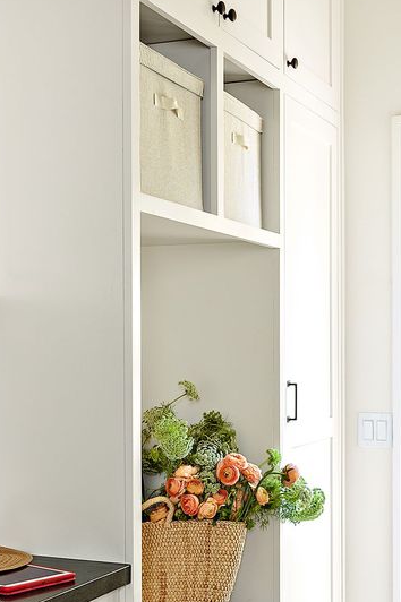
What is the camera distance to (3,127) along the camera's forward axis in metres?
2.17

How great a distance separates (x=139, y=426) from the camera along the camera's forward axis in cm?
203

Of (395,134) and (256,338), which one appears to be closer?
(256,338)

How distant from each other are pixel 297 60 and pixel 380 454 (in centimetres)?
130

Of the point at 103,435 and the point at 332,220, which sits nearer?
the point at 103,435

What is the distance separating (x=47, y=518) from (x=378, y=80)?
2.03 meters

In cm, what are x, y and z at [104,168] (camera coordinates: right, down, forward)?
(-19, -26, 206)

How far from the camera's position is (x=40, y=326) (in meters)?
2.11

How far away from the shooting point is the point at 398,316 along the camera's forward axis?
3401mm

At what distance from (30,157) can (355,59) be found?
170cm

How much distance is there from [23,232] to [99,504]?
1.88ft

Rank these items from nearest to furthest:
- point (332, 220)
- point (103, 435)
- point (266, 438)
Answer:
point (103, 435), point (266, 438), point (332, 220)

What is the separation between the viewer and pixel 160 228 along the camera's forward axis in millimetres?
2409

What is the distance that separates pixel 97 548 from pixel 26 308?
506 mm

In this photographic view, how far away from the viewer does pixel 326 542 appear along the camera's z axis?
10.6 ft

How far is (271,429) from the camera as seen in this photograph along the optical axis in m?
2.79

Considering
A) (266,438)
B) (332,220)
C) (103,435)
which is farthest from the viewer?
(332,220)

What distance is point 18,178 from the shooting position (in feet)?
7.05

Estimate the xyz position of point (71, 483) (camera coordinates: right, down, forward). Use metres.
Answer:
(-0.26, 0.37, 2.06)

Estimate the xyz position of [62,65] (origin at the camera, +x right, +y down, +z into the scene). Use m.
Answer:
(-0.28, -0.47, 2.11)

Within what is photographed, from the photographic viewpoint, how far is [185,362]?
2.90 meters

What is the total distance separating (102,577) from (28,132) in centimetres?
90

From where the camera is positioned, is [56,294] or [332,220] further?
[332,220]
